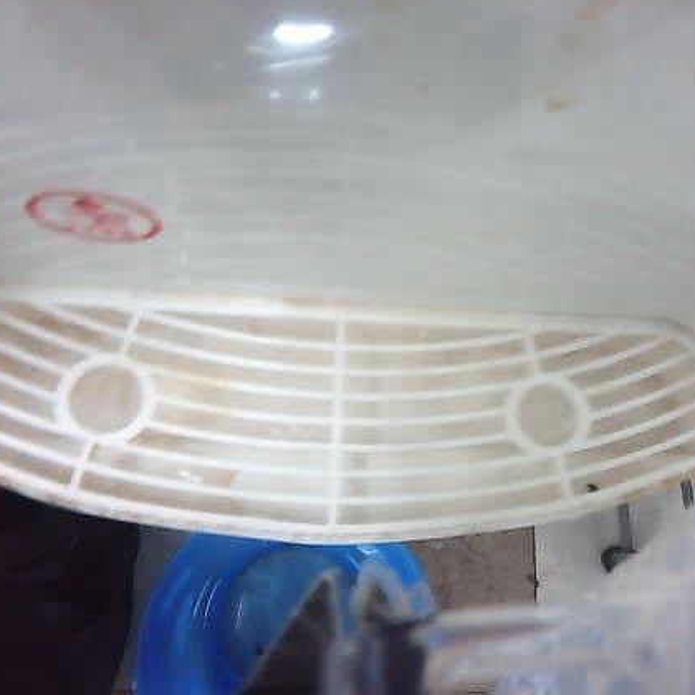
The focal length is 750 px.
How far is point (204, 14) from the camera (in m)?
0.098
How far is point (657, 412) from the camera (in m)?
0.220
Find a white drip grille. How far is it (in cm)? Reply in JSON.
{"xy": [321, 424], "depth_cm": 20.7}
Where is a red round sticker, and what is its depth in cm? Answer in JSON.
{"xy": [91, 215], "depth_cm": 16.1}
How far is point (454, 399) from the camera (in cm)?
21.4
